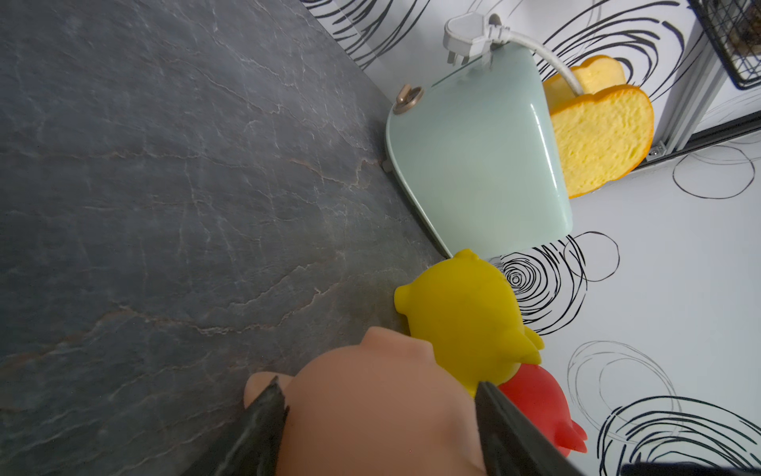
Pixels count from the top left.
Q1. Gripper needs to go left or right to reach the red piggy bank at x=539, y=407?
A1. Easy: right.

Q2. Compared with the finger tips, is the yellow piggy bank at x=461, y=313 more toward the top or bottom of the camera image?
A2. The yellow piggy bank at x=461, y=313 is closer to the top edge than the finger tips.

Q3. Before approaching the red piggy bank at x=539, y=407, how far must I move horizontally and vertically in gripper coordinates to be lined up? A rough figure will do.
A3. Move 20 centimeters right and 23 centimeters down.

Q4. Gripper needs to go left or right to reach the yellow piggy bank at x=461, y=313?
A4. Easy: right.

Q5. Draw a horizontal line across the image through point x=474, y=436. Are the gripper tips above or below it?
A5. In the image, the gripper tips are above point x=474, y=436.

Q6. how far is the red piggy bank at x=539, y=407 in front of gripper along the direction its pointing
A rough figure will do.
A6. 14 centimeters forward.

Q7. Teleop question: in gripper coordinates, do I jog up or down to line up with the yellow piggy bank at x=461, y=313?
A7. Move the gripper down.

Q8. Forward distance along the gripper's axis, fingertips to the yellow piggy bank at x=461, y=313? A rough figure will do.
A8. 11 centimeters from the fingertips.

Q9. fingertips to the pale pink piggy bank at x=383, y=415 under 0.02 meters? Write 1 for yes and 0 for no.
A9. 1

